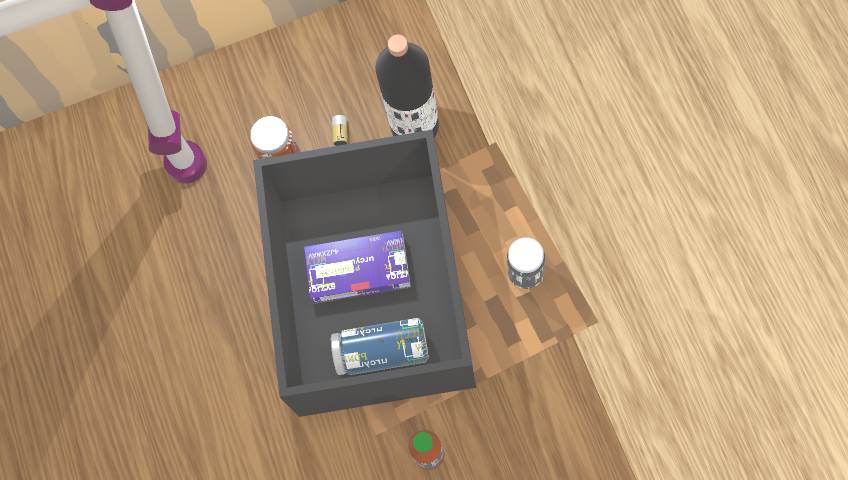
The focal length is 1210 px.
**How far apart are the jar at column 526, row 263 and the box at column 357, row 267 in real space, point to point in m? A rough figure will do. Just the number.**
0.3

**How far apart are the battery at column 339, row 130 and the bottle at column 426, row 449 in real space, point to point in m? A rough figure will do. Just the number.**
0.6

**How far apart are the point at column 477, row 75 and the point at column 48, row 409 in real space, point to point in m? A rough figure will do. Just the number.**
1.6

